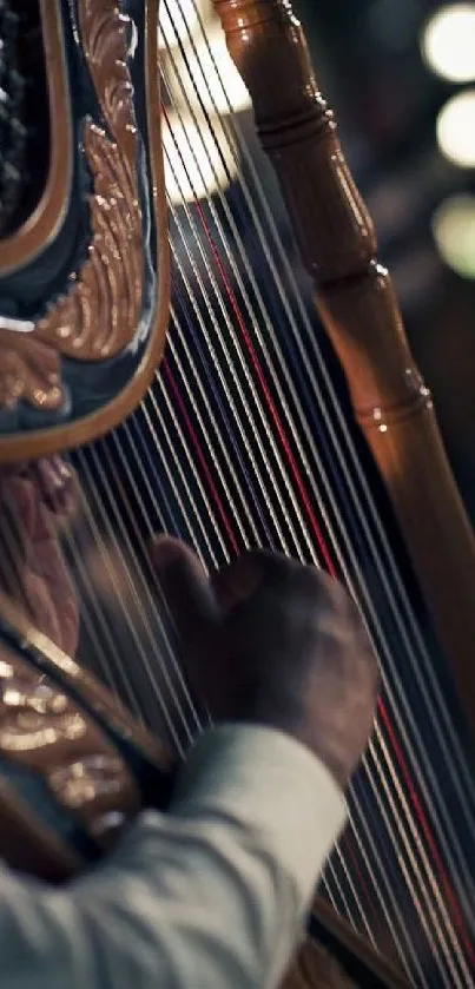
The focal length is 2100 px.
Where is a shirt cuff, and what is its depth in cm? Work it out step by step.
Pixel: (266, 795)
Endpoints: (196, 745), (332, 842)
Span in the image = sqrt((332 - 196)^2 + (842 - 745)^2) = 167 px
Real span ≈ 9.0 cm
Distance = focal length * real span / span in the image = 2100 * 9.0 / 167 = 113.2 cm
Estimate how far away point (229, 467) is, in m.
1.400
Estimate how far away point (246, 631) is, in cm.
124.3
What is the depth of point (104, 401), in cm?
118.4
